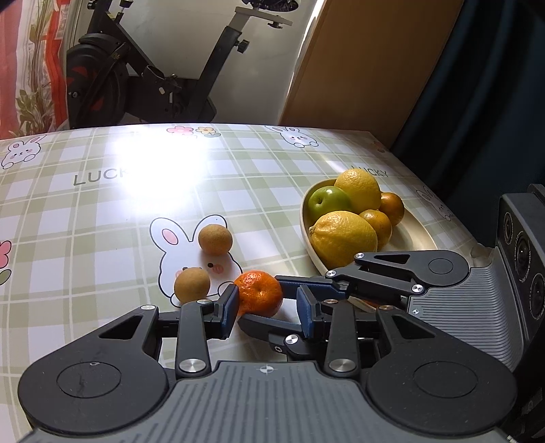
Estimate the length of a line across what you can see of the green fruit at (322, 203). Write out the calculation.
Physical size ≈ 4.5 cm
Edges: (307, 208), (348, 196)
Apparent size = sqrt((348 - 307)^2 + (208 - 196)^2) = 43 px
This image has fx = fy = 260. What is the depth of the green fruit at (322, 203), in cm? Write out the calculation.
Distance = focal length * physical size / apparent size = 260 * 4.5 / 43 = 27.2 cm
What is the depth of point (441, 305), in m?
0.114
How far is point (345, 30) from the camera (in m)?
0.429
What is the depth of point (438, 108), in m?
0.490
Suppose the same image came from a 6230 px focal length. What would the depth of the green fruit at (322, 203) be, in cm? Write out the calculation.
Distance = focal length * physical size / apparent size = 6230 * 4.5 / 43 = 652.0 cm
